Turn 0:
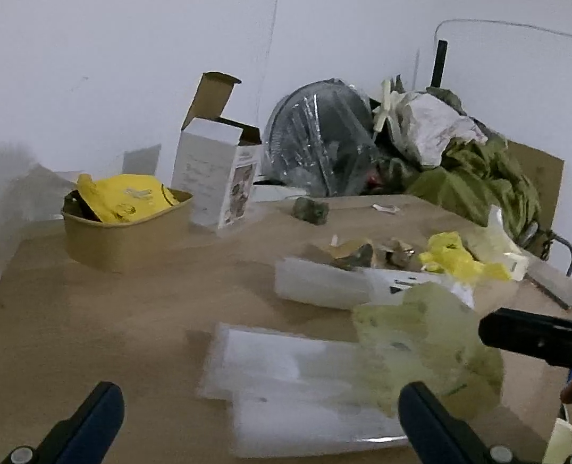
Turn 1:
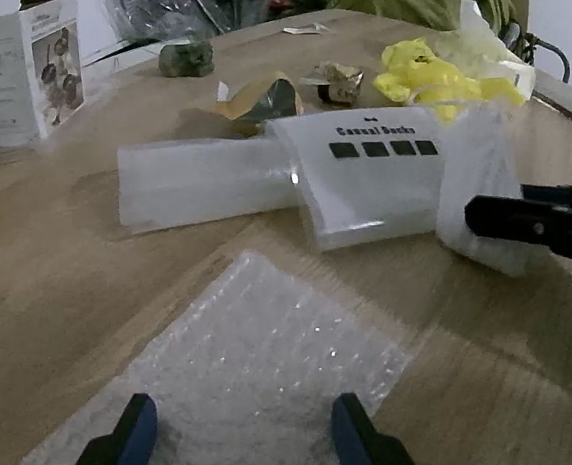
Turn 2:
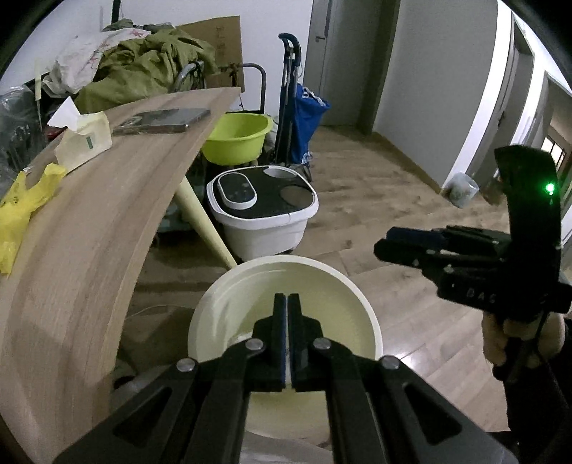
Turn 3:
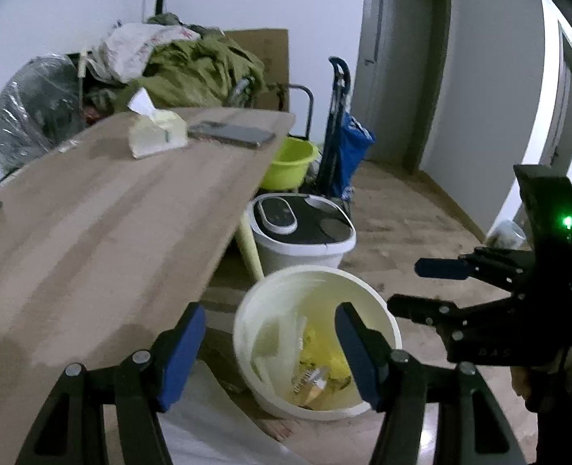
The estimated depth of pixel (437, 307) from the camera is 14.1 cm.
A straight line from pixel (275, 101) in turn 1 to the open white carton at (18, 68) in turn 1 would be 20.3 cm long.
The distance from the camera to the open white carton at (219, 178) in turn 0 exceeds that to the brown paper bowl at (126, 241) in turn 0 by 12.9 cm.
